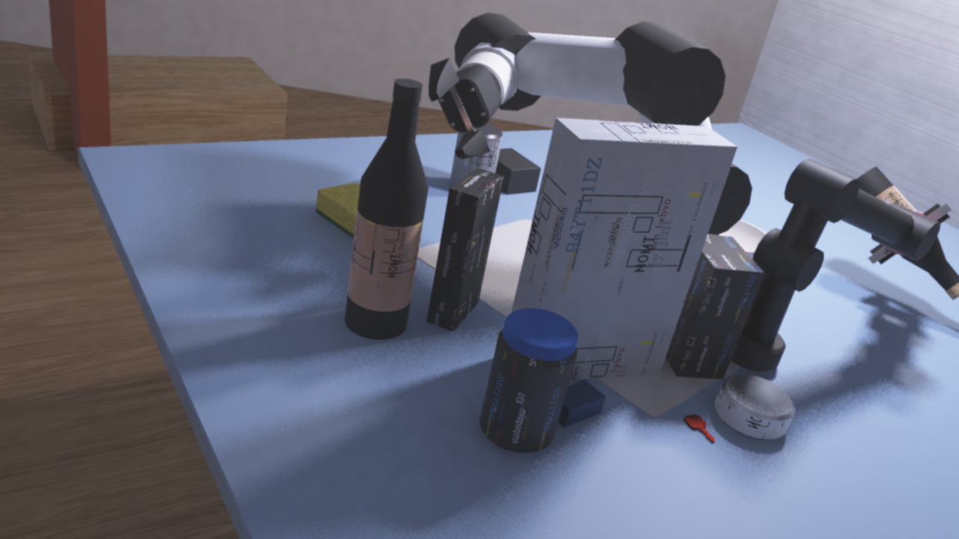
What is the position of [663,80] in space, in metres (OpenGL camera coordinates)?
(0.221, 0.228, -0.996)

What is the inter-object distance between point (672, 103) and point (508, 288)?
32.7cm

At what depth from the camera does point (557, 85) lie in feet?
3.654

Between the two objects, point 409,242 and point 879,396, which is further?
point 879,396

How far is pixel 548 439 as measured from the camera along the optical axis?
84.8 cm

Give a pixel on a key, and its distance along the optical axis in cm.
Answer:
[698,424], 93.7 cm

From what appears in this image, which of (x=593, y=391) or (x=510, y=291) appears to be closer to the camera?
(x=593, y=391)

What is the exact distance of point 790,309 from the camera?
1237 mm

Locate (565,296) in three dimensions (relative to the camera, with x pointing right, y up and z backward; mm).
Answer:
(94, -30, -903)

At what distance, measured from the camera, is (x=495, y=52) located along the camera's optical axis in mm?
1118

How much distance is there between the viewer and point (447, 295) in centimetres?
100.3

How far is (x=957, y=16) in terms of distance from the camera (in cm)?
163.6

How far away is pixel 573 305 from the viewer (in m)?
0.913

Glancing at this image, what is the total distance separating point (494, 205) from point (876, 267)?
796mm

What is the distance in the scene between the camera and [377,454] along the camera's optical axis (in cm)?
80.8

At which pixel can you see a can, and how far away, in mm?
(754, 407), 930 mm

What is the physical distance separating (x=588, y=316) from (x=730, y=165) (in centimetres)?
22.4

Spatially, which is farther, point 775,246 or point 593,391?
point 775,246

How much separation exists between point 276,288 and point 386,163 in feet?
0.839
